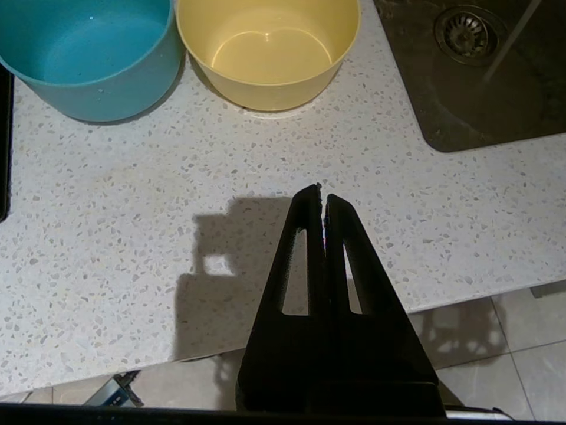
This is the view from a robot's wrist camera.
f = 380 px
Measured from the camera, the closer of the blue bowl at [87, 54] and the spot at [109, 108] is the spot at [109, 108].
Looking through the camera, the spot at [260, 241] is about twenty-five centimetres away.
Looking through the camera, the spot at [117, 60] is about thirty centimetres away.
A straight line from the blue bowl at [87, 54] to the spot at [235, 151] would be fifteen centimetres long.
The camera sees the spot at [302, 101] at a depth of twenty-seven centimetres.
